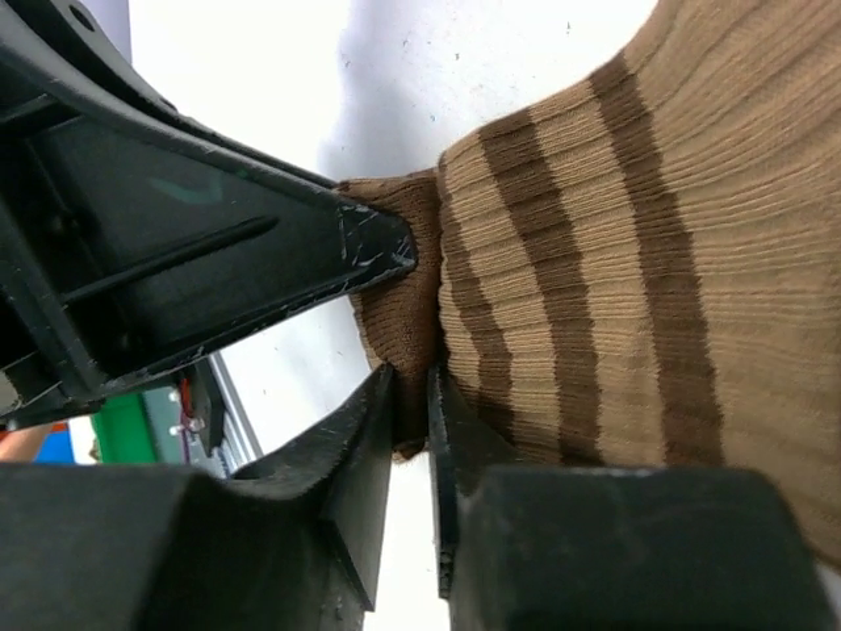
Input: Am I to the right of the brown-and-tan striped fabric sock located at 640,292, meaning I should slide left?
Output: nope
